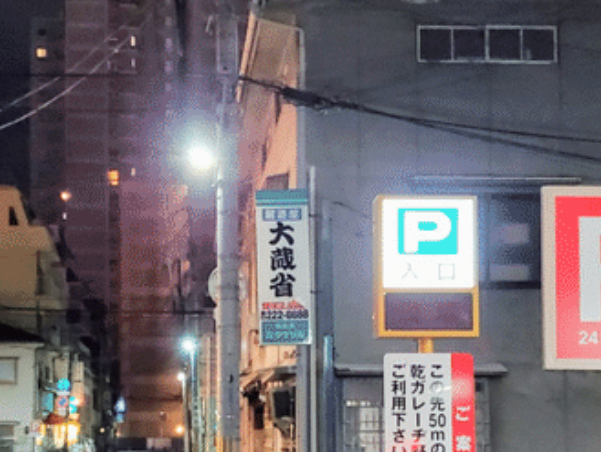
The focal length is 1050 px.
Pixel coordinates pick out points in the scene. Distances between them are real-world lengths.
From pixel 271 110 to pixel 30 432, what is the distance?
3663 cm

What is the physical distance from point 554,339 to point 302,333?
6674 mm

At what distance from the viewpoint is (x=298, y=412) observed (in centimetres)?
1818

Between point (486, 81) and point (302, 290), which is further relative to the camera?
point (486, 81)

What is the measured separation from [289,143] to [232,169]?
6.81 ft

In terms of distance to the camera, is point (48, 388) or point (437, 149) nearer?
point (437, 149)

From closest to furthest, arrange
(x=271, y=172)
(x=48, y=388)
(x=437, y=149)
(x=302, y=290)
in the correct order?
(x=302, y=290), (x=437, y=149), (x=271, y=172), (x=48, y=388)

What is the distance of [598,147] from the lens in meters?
19.4

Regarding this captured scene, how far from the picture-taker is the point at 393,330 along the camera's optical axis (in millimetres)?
9640

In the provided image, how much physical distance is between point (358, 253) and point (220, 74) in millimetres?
3933

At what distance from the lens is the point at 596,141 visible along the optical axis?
1938cm

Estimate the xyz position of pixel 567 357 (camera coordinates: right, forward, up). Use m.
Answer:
(2.48, 9.80, -1.23)

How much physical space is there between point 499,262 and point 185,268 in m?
52.7

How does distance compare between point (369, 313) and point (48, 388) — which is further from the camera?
point (48, 388)

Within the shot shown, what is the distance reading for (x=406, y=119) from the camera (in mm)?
18814

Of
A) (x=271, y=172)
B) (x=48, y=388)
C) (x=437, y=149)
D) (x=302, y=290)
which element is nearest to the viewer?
(x=302, y=290)

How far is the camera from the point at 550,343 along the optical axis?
9.81 metres

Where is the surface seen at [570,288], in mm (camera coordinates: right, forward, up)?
(2532, 9954, -596)

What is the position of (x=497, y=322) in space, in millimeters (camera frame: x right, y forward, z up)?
(3427, 18326, -1700)

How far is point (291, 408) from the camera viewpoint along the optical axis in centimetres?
1936

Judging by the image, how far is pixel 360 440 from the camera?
17.6m

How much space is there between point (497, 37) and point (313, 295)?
5938 mm

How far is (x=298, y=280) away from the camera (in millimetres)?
16185
